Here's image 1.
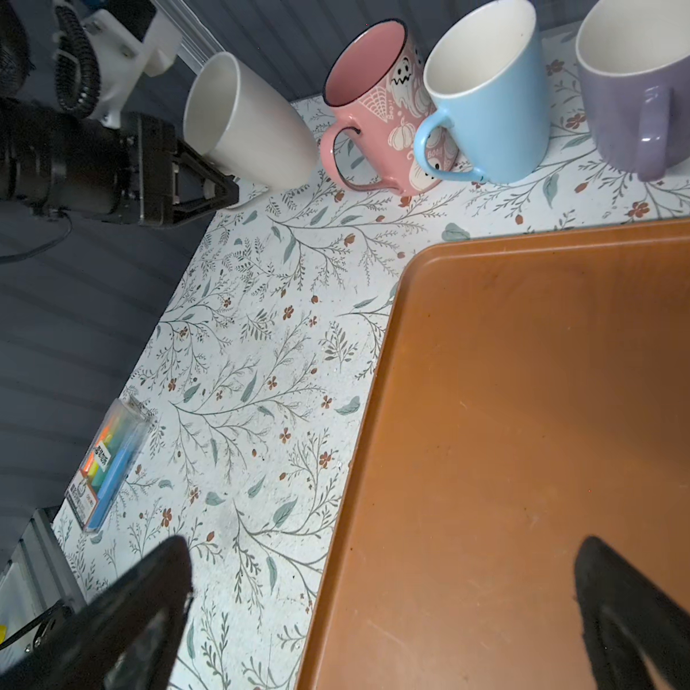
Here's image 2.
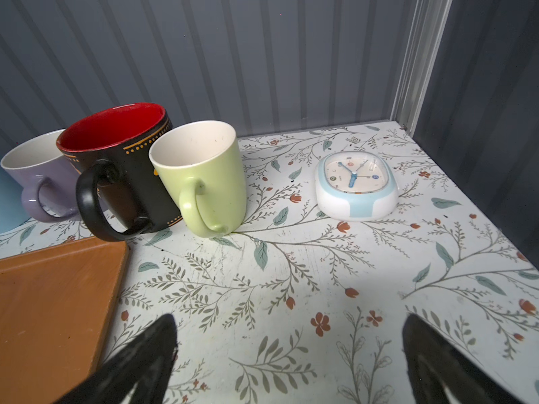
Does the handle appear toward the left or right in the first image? Right.
